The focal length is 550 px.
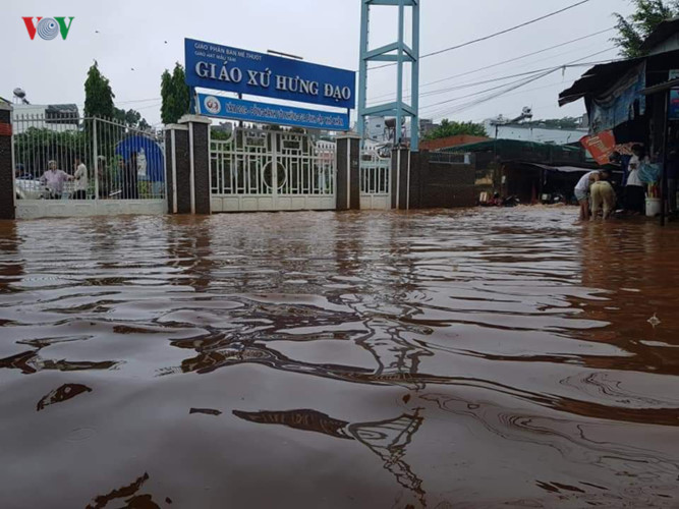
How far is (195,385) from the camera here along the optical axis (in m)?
1.39

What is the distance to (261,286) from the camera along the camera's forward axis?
288 centimetres

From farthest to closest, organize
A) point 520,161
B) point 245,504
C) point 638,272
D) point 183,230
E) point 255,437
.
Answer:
point 520,161 > point 183,230 > point 638,272 > point 255,437 > point 245,504

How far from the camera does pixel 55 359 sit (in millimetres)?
1600

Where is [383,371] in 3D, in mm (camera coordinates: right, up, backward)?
(118, -315, -1491)

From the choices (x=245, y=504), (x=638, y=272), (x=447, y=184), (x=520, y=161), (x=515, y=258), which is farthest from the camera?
(x=520, y=161)

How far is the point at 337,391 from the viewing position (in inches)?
52.8

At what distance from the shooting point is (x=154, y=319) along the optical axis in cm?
213

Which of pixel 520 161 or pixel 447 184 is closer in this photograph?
pixel 447 184

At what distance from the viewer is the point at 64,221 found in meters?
10.1

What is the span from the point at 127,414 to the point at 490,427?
2.55 ft

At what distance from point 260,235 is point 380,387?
536 centimetres

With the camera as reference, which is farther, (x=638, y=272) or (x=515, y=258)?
(x=515, y=258)

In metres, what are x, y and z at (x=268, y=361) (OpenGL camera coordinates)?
(-0.20, -0.31, -1.58)

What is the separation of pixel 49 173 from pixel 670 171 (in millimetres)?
12093

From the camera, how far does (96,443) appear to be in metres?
1.06

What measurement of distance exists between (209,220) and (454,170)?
41.0ft

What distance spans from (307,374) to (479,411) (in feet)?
1.55

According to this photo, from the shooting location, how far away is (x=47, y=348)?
1725 mm

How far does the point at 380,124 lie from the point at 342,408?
55664 mm

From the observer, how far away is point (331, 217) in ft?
40.1

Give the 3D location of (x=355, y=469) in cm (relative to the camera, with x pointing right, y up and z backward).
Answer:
(3, -37, -96)

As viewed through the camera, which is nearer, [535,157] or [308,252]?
[308,252]
